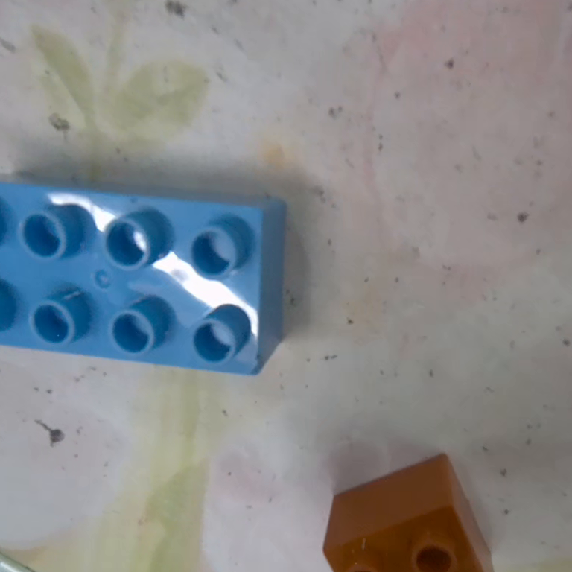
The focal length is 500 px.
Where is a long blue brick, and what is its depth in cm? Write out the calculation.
Location: (115, 270)
Edges: (106, 358), (116, 193)
Span in pixels = sqrt((116 - 106)**2 + (358 - 193)**2) = 165 px
Real span ~ 3.1 cm
Distance = focal length * real span / span in pixels = 500 * 3.1 / 165 = 9.4 cm
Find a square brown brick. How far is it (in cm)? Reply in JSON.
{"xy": [412, 561], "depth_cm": 10.6}
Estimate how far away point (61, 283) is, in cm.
10.0
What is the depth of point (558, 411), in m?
0.119
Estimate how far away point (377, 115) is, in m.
0.104
